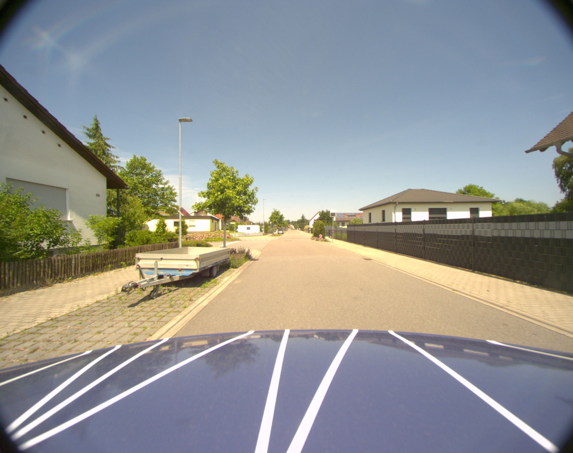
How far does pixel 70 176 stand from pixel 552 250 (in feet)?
53.0

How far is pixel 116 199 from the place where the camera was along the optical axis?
1170 cm

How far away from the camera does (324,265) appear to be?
9147 mm

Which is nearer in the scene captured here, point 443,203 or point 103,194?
point 103,194

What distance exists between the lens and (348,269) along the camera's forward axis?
8.34 metres

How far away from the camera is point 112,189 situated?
10.9 m

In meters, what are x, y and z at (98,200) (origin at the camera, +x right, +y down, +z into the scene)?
(-9.17, -1.26, 9.93)

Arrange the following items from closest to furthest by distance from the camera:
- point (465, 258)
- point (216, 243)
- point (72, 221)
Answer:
point (465, 258) < point (72, 221) < point (216, 243)

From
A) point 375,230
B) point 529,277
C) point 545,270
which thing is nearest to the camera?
point 545,270

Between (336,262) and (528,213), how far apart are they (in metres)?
38.8

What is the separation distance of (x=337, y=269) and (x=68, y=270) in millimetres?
8824

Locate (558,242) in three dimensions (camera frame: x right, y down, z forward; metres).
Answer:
(6.32, 0.38, 4.63)

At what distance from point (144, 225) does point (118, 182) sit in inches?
135

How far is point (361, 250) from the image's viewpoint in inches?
595

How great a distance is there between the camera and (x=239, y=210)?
28.5ft

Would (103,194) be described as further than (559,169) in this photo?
No

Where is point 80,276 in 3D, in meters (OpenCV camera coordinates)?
(-6.25, 1.52, 6.15)

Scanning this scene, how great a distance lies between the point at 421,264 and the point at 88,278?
12.8 metres

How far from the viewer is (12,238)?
4702 mm

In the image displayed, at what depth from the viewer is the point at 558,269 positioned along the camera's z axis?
4602 mm

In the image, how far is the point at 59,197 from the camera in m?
8.35

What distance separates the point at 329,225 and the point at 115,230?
105 feet

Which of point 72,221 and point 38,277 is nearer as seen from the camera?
point 38,277
